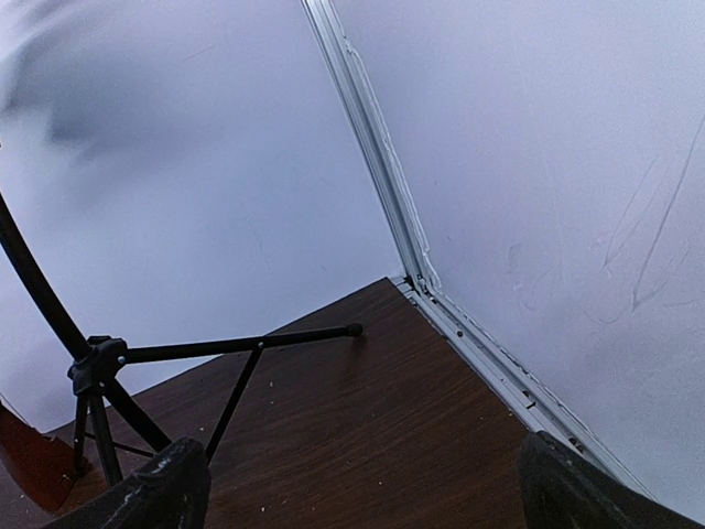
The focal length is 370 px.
what is distance of the tall black tripod music stand at (101, 357) to the camera
I need it in meters. Leave out the unit.
Answer: 0.245
What lateral offset do the fingertips have to make up to be aligned with the tall black tripod music stand at (101, 357), in meters?
Answer: 0.207 left
